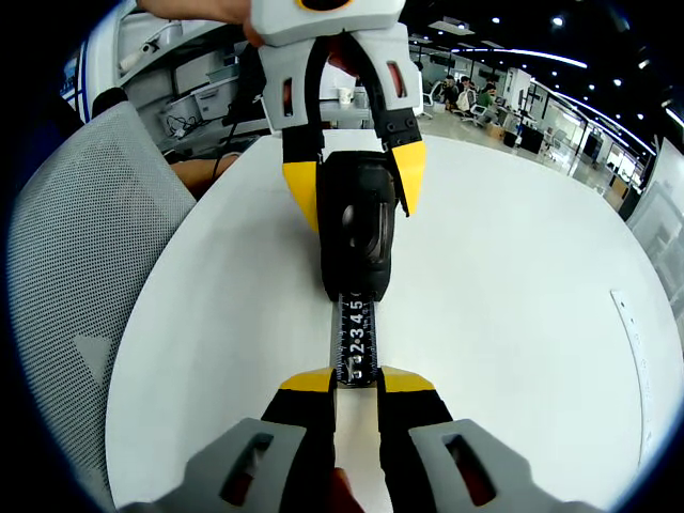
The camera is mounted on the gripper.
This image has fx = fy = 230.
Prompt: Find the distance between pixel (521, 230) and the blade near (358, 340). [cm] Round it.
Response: 24 cm

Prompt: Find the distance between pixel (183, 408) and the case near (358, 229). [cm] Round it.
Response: 17 cm

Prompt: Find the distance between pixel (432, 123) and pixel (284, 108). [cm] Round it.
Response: 423 cm

